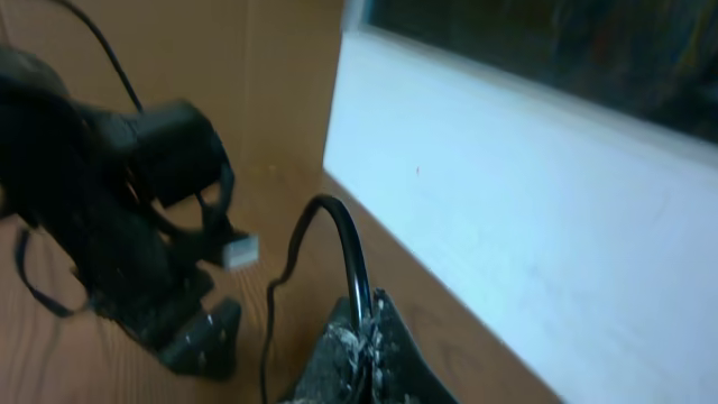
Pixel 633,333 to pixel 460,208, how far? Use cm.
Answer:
29.4
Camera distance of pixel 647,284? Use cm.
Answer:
41.2
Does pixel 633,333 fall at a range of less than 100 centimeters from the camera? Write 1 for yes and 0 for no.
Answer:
1
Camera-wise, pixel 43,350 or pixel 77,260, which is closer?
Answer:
pixel 77,260
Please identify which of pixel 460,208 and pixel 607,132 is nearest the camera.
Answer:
pixel 607,132
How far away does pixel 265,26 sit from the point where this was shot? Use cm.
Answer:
78.4
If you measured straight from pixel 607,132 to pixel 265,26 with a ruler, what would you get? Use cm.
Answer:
67.7
